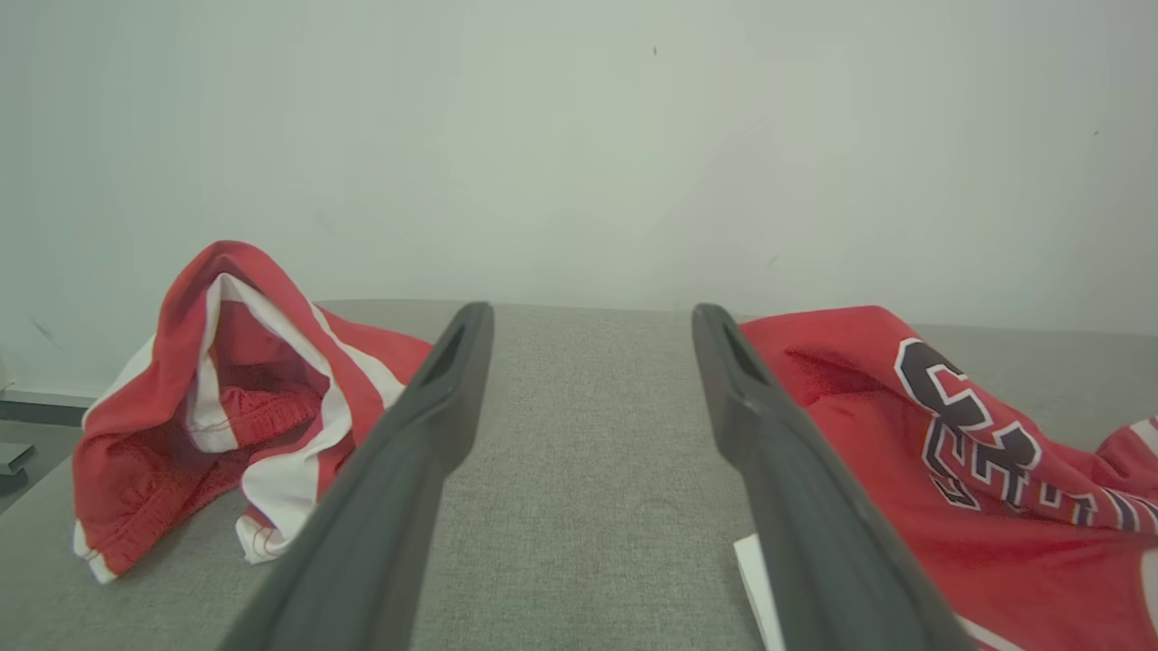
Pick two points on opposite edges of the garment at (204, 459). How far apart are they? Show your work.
Real size ~ 14.0 cm
Opposite edges: (137, 560), (310, 303)
Apparent size = sqrt((310 - 137)**2 + (560 - 303)**2) = 310 px
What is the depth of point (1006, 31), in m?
0.547
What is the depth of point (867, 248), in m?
0.648
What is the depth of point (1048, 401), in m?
0.369
